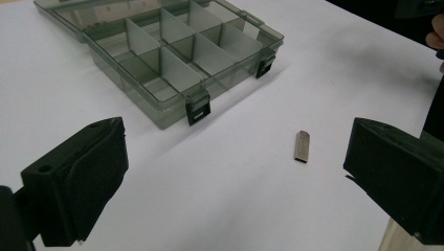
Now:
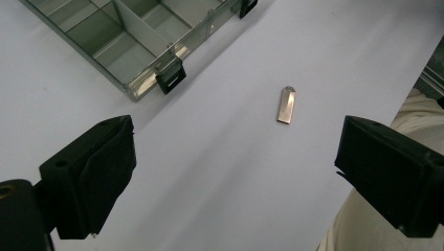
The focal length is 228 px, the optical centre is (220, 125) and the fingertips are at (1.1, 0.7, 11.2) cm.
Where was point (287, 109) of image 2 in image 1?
[303, 149]
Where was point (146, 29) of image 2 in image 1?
[183, 69]
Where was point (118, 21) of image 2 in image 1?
[158, 66]
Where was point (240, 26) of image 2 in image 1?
[256, 84]
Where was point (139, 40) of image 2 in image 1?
[172, 83]
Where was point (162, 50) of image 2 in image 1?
[196, 82]
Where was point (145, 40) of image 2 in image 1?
[177, 82]
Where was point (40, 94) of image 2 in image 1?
[75, 115]
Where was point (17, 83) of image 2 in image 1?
[59, 104]
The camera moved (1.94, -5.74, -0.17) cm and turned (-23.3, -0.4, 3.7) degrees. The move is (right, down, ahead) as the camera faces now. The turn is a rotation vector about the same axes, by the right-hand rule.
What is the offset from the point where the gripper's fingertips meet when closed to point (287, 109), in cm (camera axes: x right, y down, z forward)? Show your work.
Same point in image 1: (303, 149)
Lens distortion: small
With the camera's turn undone = (303, 149) rotated by (23.3, 0.4, -3.7) degrees = (307, 48)
Shift in y = 48 - 109 = -61 px
Pixels from centre = 48 - 125 = -77 px
Depth = (focal length × move down - pixels from centre × move ahead) / shift = (228 × (-5.74) - (-77) × (-0.17)) / (-61) = (-1308.72 - 13.09) / (-61) = -1321.81 / (-61) = 21.7 cm
Right of the camera = (x - centre x) × depth / focal length = (287 - 220) × 21.7 / 228 = 6.4 cm
Down from the camera = (y - centre y) × depth / focal length = (109 - 125) × 21.7 / 228 = -1.5 cm
Offset = (right, down, depth) - fingertips = (6.4, -1.5, 21.7) - (1.1, 0.7, 11.2) = (5.3, -2.2, 10.5) cm
Would the fingertips close on that exact spot? no
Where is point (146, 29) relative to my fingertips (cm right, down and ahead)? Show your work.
Same point in image 1: (183, 69)
Lens distortion: small
With the camera's turn undone = (183, 69) rotated by (23.3, 0.4, -3.7) degrees = (169, -44)
Shift in y = -44 - 29 = -73 px
Pixels from centre = -44 - 125 = -169 px
Depth = (focal length × move down - pixels from centre × move ahead) / shift = (228 × (-5.74) - (-169) × (-0.17)) / (-73) = (-1308.72 - 28.73) / (-73) = -1337.45 / (-73) = 18.3 cm
Right of the camera = (x - centre x) × depth / focal length = (146 - 220) × 18.3 / 228 = -5.9 cm
Down from the camera = (y - centre y) × depth / focal length = (29 - 125) × 18.3 / 228 = -7.7 cm
Offset = (right, down, depth) - fingertips = (-5.9, -7.7, 18.3) - (1.1, 0.7, 11.2) = (-7.0, -8.4, 7.1) cm
Would the fingertips close on that exact spot? no
